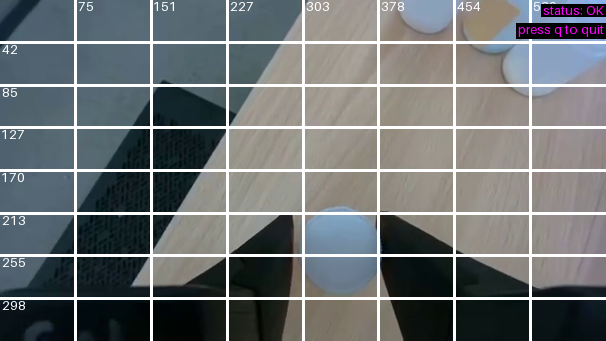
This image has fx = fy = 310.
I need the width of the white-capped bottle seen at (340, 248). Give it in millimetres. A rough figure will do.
Close to 25 mm.
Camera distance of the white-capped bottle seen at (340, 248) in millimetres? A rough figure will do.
92 mm or so.
